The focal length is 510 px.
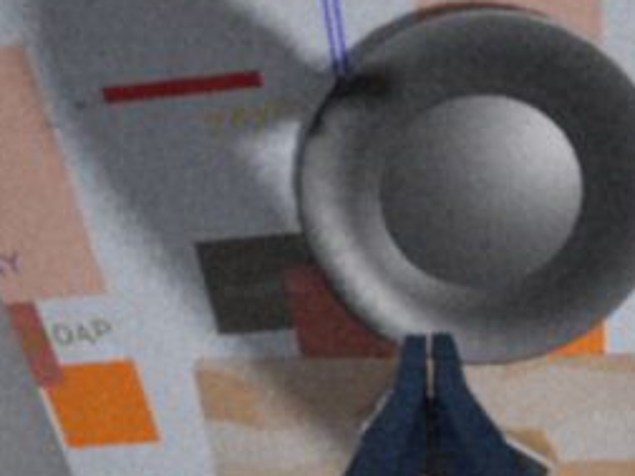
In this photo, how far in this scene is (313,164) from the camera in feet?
1.054

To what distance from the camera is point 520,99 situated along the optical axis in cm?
29.2

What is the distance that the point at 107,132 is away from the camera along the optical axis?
370mm

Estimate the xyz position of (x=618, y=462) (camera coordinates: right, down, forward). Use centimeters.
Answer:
(24.3, 17.9, 37.6)

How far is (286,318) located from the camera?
0.394m

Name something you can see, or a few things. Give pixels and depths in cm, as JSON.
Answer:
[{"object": "plate", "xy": [485, 185], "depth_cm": 31.8}]

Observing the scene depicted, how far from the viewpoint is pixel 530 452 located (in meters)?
0.382

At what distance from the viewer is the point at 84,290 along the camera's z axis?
1.382ft

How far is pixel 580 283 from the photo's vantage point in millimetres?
317

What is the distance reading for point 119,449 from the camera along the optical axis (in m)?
0.474
